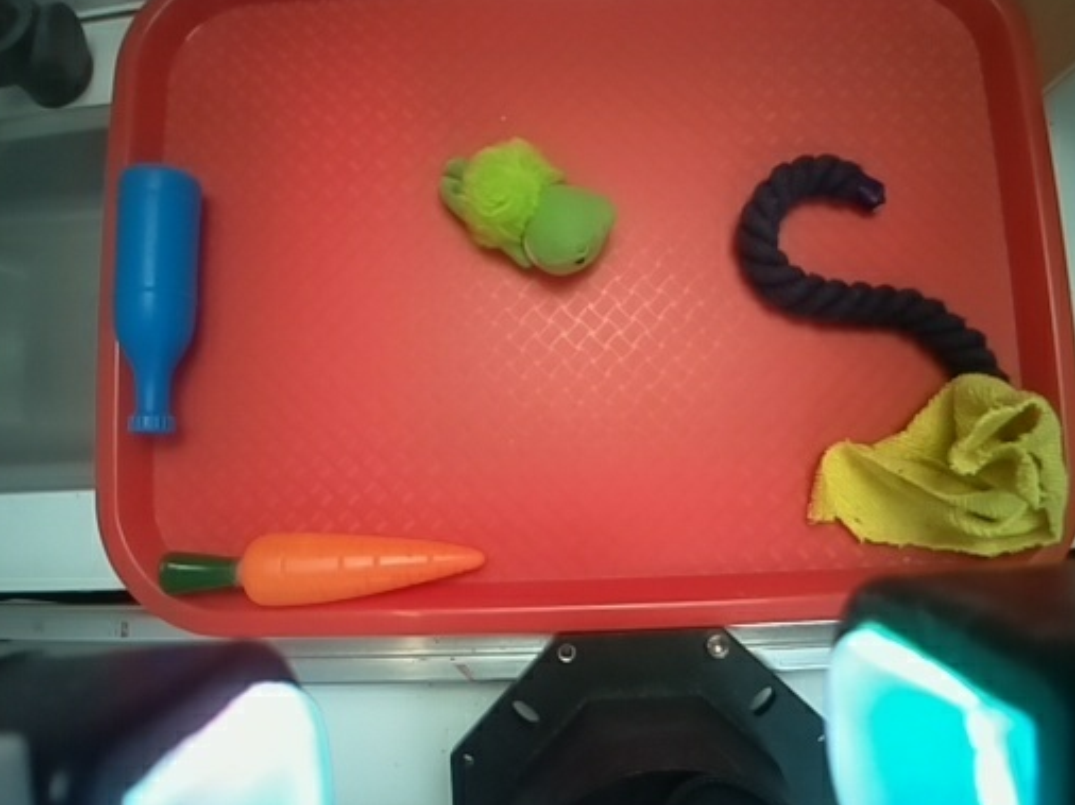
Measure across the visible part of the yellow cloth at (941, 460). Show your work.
Real size ≈ 9.7 cm
Edges: (829, 446), (1067, 476)
Apparent size = √((1067 - 829)² + (476 - 446)²) = 240 px
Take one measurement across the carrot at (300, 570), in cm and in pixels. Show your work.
Real size ≈ 12.8 cm
Edges: (160, 570), (472, 570)
Apparent size = 472 - 160 = 312 px
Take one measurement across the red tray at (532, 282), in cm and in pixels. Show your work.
Real size ≈ 41.4 cm
Edges: (100, 295), (1064, 268)
Apparent size = √((1064 - 100)² + (295 - 268)²) = 964 px
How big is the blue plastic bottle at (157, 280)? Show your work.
Real size ≈ 11.3 cm
Edges: (152, 434), (161, 167)
Apparent size = √((161 - 152)² + (434 - 167)²) = 267 px
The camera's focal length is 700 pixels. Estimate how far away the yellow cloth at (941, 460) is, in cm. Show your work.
Distance = focal length × real size / apparent size = 700 × 9.7 / 240 = 28.3 cm
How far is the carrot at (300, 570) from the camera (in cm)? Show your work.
Distance = focal length × real size / apparent size = 700 × 12.8 / 312 = 28.7 cm
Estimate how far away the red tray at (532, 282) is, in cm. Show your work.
Distance = focal length × real size / apparent size = 700 × 41.4 / 964 = 30.1 cm
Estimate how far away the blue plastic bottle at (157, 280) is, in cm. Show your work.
Distance = focal length × real size / apparent size = 700 × 11.3 / 267 = 29.6 cm
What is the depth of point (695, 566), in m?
0.296
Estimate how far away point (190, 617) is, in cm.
27.9
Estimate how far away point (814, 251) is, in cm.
30.7
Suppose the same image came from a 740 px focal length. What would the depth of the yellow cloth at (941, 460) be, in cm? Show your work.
Distance = focal length × real size / apparent size = 740 × 9.7 / 240 = 29.9 cm
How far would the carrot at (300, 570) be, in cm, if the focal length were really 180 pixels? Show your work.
Distance = focal length × real size / apparent size = 180 × 12.8 / 312 = 7.4 cm
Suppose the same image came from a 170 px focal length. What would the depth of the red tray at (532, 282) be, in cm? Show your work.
Distance = focal length × real size / apparent size = 170 × 41.4 / 964 = 7.3 cm
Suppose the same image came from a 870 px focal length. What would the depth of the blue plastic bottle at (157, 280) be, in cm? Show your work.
Distance = focal length × real size / apparent size = 870 × 11.3 / 267 = 36.8 cm
